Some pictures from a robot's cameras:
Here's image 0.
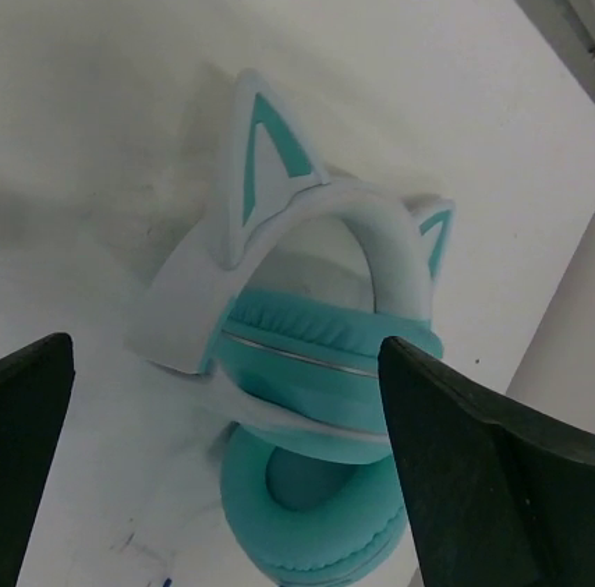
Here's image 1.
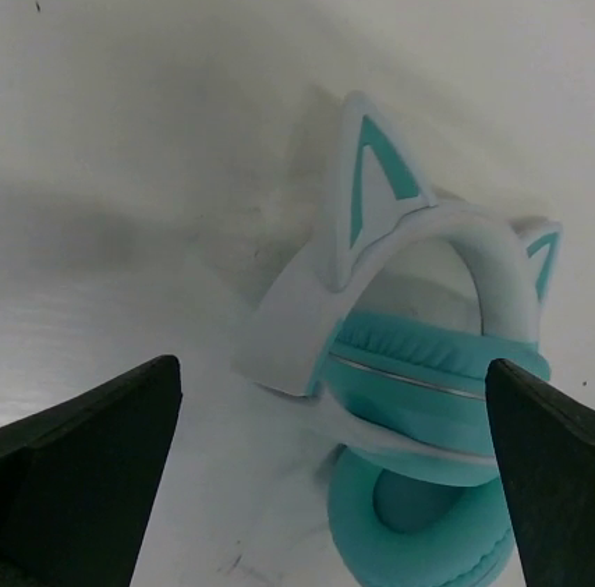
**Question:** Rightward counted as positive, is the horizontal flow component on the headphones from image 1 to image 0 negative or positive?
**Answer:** negative

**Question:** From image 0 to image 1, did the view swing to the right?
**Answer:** no

